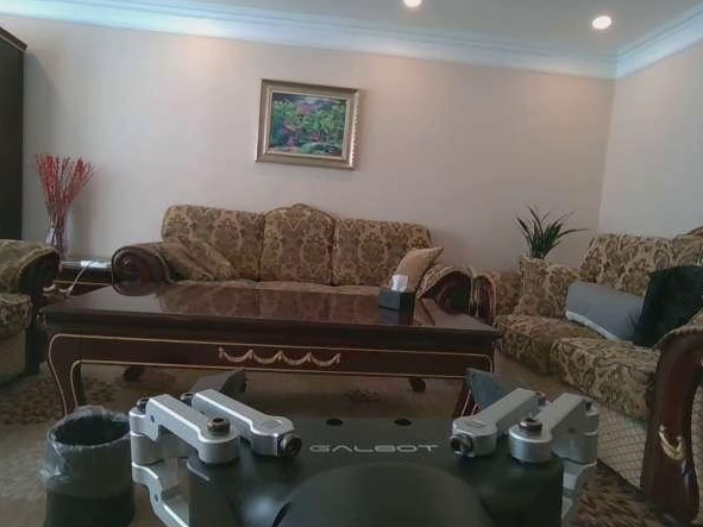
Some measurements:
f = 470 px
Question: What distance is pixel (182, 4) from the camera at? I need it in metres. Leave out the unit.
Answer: 3.56

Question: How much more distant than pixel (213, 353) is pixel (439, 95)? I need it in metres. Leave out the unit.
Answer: 2.18

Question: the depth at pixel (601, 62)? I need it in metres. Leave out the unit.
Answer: 4.04

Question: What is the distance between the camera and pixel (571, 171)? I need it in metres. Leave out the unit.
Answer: 4.07

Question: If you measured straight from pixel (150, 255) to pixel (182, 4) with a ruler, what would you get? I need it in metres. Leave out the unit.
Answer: 2.10

